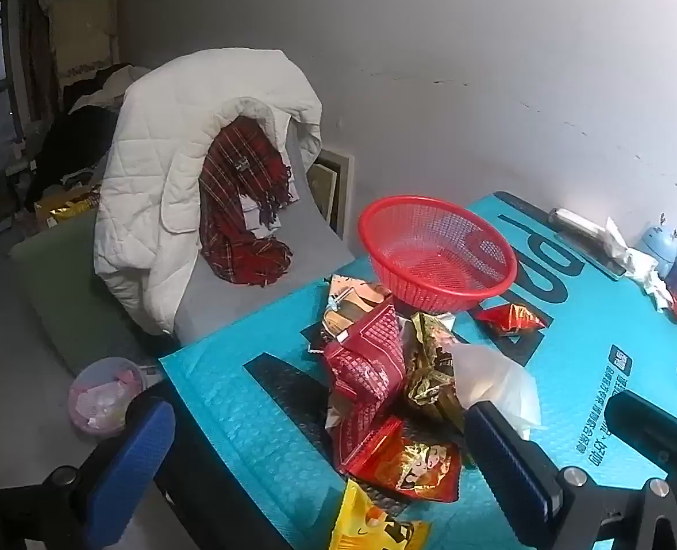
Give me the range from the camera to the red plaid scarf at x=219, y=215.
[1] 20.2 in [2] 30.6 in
2
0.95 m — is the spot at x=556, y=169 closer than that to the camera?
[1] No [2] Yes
2
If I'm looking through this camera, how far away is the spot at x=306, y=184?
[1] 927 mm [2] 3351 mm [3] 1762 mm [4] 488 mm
1
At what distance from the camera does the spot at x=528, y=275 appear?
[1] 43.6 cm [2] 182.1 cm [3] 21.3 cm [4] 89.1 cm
1
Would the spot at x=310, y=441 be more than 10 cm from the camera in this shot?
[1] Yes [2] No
1
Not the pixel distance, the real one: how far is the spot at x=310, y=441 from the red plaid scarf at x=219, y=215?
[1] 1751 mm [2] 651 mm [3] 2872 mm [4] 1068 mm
2
